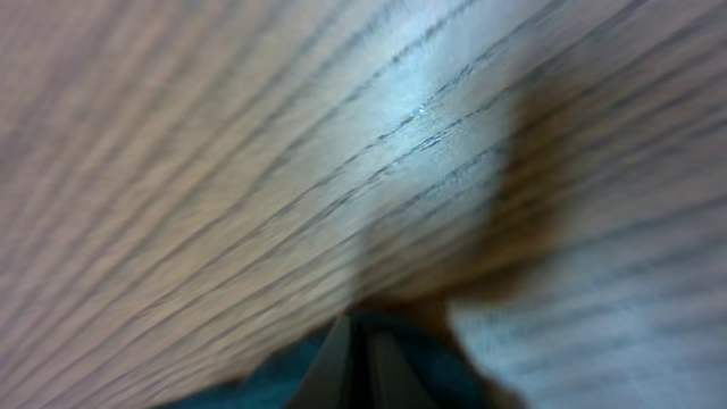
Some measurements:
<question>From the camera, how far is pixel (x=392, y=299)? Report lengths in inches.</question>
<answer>Close to 4.1in.</answer>
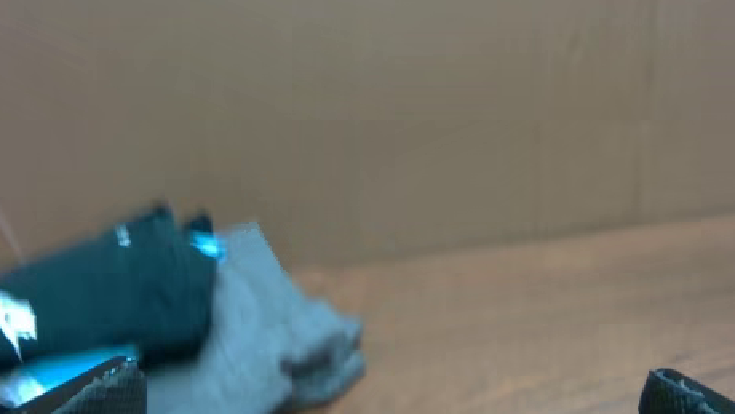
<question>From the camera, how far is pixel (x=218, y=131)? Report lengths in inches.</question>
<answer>Close to 24.5in.</answer>
